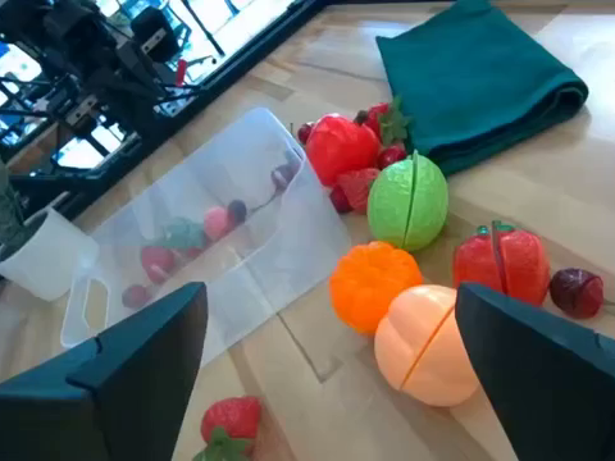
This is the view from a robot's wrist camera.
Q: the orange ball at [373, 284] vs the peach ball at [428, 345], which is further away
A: The orange ball.
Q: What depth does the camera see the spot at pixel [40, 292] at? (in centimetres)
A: Approx. 50.2 cm.
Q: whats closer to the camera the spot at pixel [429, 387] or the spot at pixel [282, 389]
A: The spot at pixel [429, 387].
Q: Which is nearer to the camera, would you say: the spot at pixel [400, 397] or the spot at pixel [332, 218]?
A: The spot at pixel [400, 397].
